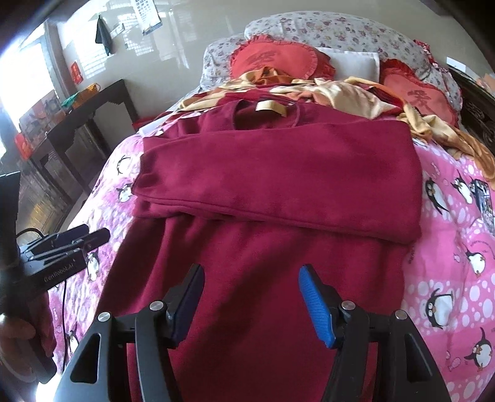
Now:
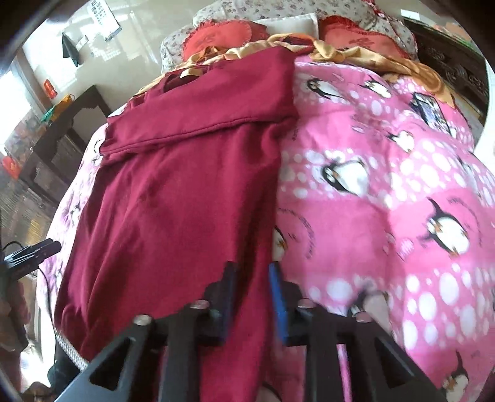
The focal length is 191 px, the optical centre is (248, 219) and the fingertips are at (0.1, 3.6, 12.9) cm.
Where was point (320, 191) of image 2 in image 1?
[422, 329]
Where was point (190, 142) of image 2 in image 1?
[286, 232]
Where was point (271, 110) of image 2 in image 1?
[407, 232]
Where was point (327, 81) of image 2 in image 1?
[435, 182]
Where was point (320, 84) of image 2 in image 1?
[435, 190]
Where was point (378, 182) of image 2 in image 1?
[455, 311]
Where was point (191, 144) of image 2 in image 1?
[287, 235]
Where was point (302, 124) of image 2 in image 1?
[417, 243]
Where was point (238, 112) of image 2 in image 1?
[369, 219]
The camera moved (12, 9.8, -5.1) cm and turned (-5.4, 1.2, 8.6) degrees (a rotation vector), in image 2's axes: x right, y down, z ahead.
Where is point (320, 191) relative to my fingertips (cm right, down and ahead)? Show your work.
Match in image 1: (422, 329)
Lens distortion: too large to triangulate
Depth ≈ 17.0 cm
Right of the camera ≈ 6.7 cm
Down from the camera ≈ -2.6 cm
From the fingertips = (right, down, depth) − fingertips = (6.7, -2.6, 17.0) − (0.1, 3.6, 12.9) = (6.6, -6.2, 4.1) cm
Between the fingers? no
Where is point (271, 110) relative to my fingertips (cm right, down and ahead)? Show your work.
Match in image 1: (407, 232)
Lens distortion: too large to triangulate
Depth ≈ 19.2 cm
Right of the camera ≈ 2.6 cm
Down from the camera ≈ -12.4 cm
From the fingertips = (right, down, depth) − fingertips = (2.6, -12.4, 19.2) − (0.1, 3.6, 12.9) = (2.5, -16.0, 6.3) cm
Between the fingers? no
